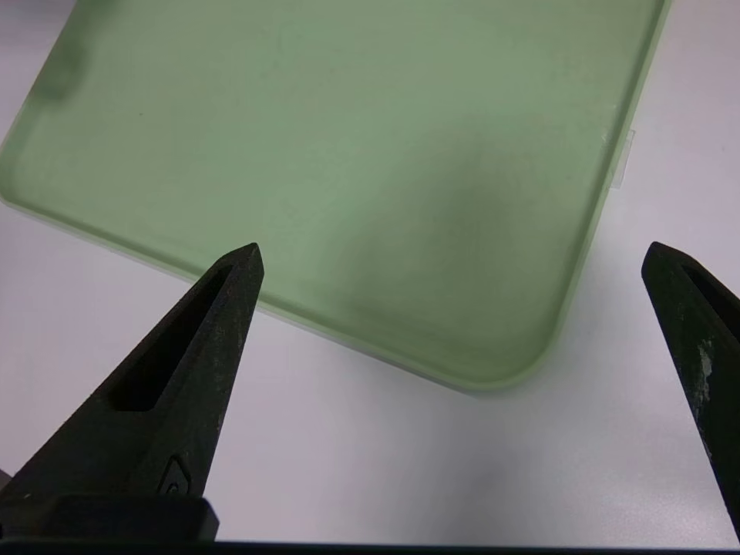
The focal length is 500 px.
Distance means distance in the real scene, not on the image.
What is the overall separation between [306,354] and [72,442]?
0.618 ft

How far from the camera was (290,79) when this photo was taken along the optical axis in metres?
0.30

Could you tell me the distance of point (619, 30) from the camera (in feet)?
0.79

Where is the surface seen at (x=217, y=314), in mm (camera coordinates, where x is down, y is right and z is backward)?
(7, -27, -93)

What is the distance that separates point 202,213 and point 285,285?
74 millimetres

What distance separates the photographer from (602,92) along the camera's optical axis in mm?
234

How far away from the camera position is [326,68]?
0.966ft

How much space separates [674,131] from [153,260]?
0.28 metres

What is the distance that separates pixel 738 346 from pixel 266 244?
0.770 feet

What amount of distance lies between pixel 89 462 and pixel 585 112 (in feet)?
0.80

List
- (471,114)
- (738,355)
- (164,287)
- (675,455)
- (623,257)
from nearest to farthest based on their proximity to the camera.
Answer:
1. (738,355)
2. (675,455)
3. (623,257)
4. (471,114)
5. (164,287)

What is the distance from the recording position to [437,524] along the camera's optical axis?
0.21m

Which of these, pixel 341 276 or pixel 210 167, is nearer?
pixel 341 276

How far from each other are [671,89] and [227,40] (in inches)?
10.30

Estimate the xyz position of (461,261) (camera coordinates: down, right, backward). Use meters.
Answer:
(-0.008, 0.044, -0.238)

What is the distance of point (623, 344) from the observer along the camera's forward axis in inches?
8.07

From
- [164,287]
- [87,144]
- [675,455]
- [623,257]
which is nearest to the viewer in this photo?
[675,455]

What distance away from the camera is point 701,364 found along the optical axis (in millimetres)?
86

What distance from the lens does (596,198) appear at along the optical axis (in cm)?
22.3

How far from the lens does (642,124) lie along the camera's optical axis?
225mm

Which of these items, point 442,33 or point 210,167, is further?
point 210,167

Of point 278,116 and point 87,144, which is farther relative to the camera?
point 87,144

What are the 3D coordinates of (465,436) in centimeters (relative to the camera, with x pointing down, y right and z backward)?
(7.1, 4.3, -21.8)
